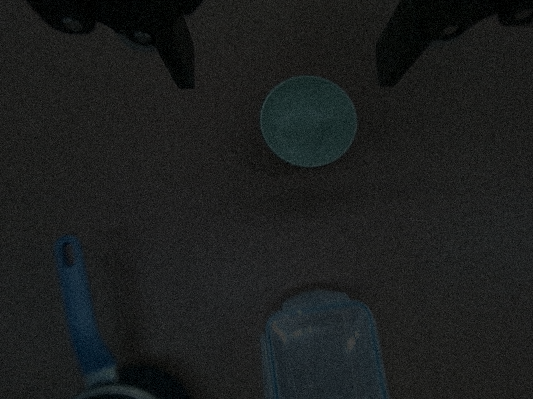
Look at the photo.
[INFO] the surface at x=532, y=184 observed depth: 48 centimetres
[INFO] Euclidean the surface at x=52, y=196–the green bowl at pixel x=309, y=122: 39 centimetres
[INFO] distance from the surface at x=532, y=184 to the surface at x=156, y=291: 57 centimetres
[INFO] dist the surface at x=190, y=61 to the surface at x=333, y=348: 36 centimetres
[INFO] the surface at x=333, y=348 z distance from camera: 39 centimetres
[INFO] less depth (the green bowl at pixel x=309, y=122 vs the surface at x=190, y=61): the surface at x=190, y=61
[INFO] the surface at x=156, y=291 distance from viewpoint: 44 centimetres
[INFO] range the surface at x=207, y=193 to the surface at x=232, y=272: 12 centimetres
